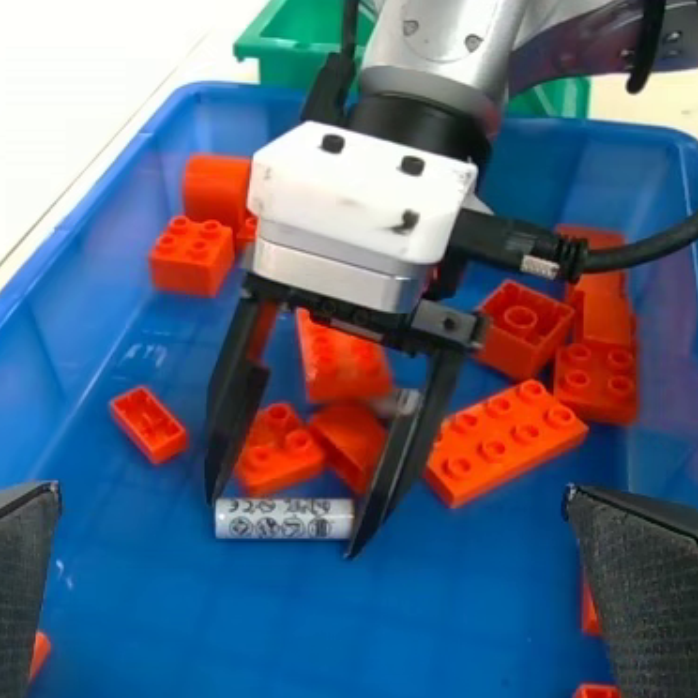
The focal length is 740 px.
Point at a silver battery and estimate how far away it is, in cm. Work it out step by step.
Location: (239, 518)
Edge pixels: (214, 518), (353, 518)
Size in pixels = 353 - 214 = 139 px
True size ≈ 4.5 cm
Distance from the camera = focal length × true size / size in pixels = 740 × 4.5 / 139 = 24.0 cm
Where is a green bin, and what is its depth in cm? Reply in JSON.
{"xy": [276, 30], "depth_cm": 36.1}
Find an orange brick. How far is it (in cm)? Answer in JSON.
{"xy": [515, 430], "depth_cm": 25.4}
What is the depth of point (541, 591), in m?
0.227
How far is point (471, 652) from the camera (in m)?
0.217
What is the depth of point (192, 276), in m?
0.322
